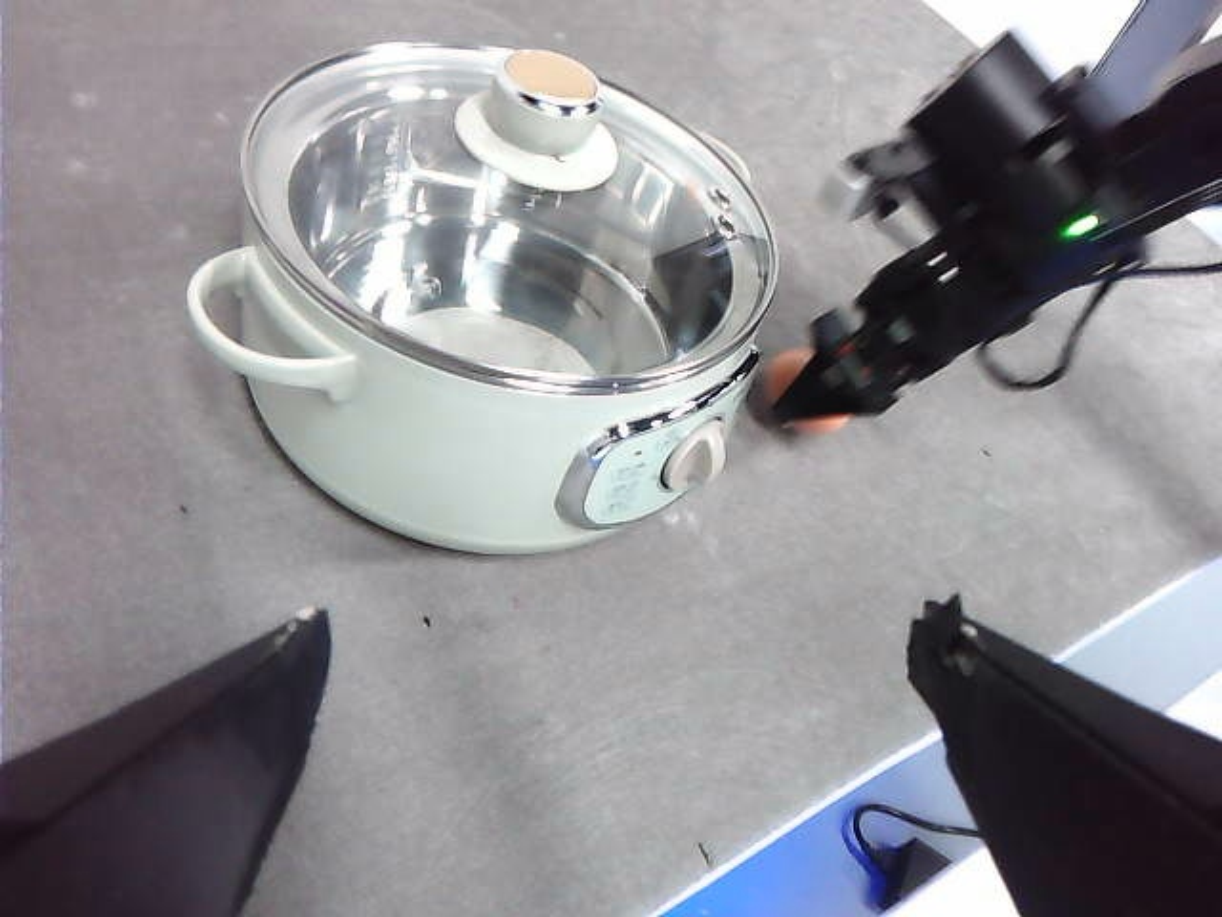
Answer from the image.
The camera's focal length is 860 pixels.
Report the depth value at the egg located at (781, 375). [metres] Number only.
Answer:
0.530
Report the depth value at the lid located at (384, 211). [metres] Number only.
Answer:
0.450
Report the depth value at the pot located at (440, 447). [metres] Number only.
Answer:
0.350
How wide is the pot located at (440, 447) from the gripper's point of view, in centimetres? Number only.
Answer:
22.1
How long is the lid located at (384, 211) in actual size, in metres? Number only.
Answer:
0.238
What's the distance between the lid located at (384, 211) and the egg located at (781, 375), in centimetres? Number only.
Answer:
24.7
